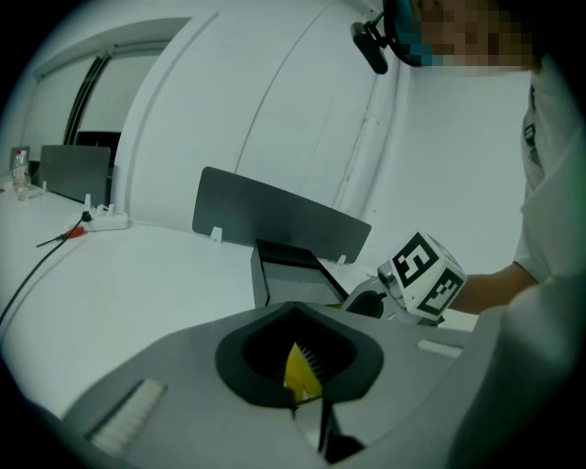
Looking at point 172,243 and the grey divider panel seen at 276,215, the one further back is the grey divider panel seen at 276,215.
Straight-line distance, the grey divider panel seen at 276,215 to point 172,243: 371 mm.
Along the camera's viewing axis, point 361,274 is 691 mm out.
Between point 271,108 and point 353,167, the more distant from the lens is point 353,167.
The range from the camera to point 288,286 is 296 mm.
The estimated distance from point 271,108 to point 288,286 is 689 mm.
Along the optical axis, point 331,120 is offset behind point 386,267 by 400 mm.
As the crow flies, point 386,267 to point 361,274 is 604 mm.
